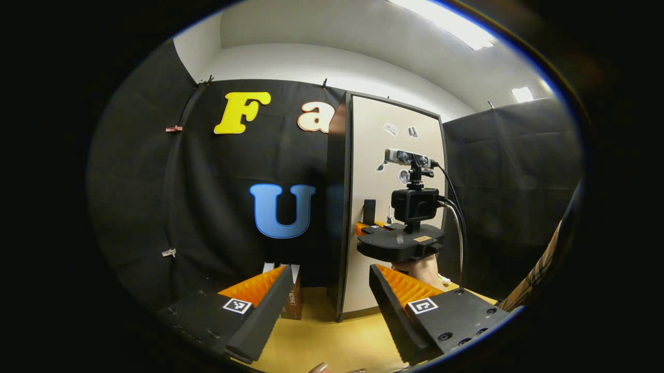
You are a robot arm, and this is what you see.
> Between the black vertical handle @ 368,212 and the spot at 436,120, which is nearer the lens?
The black vertical handle @ 368,212.
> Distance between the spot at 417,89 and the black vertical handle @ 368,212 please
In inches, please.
They're about 68.7 inches apart.
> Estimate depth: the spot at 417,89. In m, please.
Maybe 1.283 meters.
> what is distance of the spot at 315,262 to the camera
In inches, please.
The spot at 315,262 sits about 32.8 inches away.
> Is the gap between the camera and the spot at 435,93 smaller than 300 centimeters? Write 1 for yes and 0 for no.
1
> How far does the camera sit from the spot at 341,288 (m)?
Approximately 0.439 meters.
